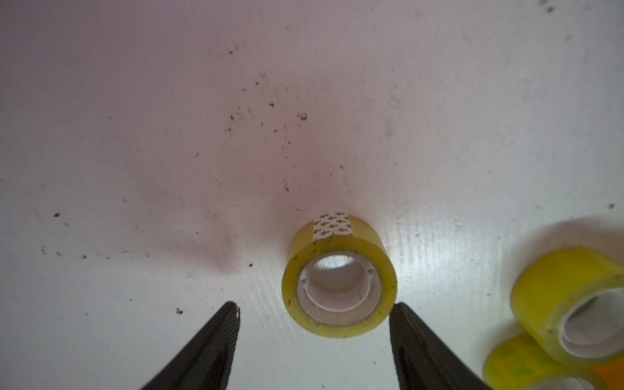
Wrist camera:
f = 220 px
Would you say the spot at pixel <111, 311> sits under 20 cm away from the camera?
Yes
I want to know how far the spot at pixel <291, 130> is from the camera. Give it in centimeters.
8.7 cm
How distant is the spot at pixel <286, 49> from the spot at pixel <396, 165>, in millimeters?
60 mm
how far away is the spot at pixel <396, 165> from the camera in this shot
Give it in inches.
3.6 in
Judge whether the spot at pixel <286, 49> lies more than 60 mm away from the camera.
Yes
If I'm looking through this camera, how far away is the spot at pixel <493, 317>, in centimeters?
11.3 cm
